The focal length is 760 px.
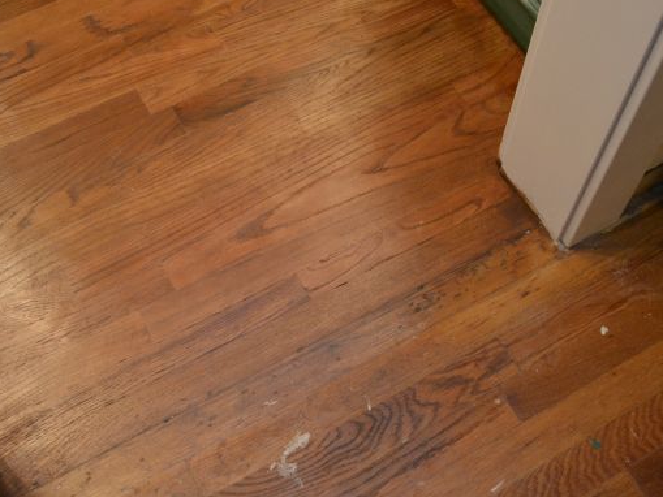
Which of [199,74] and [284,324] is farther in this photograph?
[199,74]

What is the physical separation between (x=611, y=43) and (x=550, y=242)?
429 millimetres

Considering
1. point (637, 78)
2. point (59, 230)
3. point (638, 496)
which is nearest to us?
point (637, 78)

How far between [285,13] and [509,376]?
2.69 feet

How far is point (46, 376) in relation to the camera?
120cm

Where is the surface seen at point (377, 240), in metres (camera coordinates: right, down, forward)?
(0.08, -0.01, 1.27)

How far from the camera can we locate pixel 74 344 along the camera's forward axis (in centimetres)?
122

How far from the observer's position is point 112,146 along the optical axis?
138cm

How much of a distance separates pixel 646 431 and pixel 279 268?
610mm

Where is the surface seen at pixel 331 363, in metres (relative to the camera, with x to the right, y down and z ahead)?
(0.00, 0.18, 1.18)

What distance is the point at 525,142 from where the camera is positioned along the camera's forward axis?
3.87 feet

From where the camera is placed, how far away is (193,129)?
4.54ft

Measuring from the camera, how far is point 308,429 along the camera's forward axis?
1.14 metres

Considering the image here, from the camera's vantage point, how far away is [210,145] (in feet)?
4.49

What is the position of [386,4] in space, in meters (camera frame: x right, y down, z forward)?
(0.11, -0.48, 1.49)

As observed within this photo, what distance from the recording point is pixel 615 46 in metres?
0.89

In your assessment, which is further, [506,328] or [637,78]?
[506,328]

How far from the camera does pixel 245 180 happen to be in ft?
4.38

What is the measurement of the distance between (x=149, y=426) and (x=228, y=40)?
0.74 meters

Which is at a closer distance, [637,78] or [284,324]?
[637,78]

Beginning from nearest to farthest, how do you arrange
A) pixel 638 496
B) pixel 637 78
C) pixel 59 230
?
pixel 637 78 → pixel 638 496 → pixel 59 230

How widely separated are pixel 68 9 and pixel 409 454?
1.08m

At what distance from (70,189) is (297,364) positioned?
522 millimetres
